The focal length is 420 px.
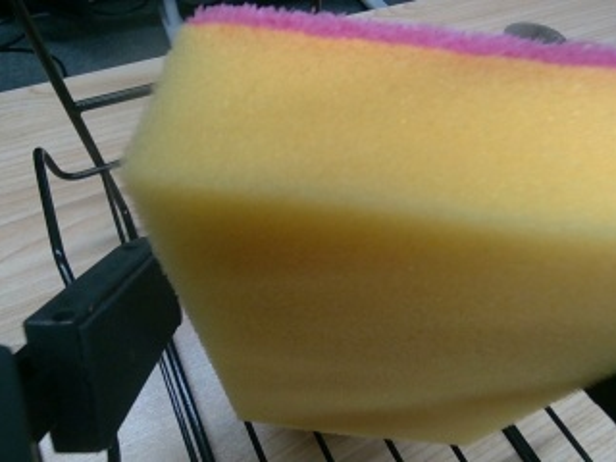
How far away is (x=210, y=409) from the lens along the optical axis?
6.28 inches

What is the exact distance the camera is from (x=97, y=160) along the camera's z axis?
0.592ft

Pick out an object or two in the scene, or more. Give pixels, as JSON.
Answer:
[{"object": "sponge", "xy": [443, 241]}]

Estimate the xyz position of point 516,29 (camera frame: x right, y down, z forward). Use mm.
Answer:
(170, -163, 335)

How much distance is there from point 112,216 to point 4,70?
4.534ft

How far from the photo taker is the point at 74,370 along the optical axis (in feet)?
0.21

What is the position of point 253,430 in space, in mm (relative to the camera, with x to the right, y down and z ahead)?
(-21, 75, 156)

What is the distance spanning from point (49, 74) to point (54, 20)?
1612 millimetres

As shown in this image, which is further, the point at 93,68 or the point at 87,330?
the point at 93,68

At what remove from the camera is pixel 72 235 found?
201 mm

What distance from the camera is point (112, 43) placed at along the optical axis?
134.8 cm

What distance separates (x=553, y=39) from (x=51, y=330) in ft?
1.25

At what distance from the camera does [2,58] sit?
4.136 feet

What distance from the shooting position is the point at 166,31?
55.03 inches

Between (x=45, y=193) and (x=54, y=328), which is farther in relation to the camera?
(x=45, y=193)

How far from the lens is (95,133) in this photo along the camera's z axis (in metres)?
0.24

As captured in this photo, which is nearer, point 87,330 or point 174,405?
point 87,330

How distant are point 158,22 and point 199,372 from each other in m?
1.56
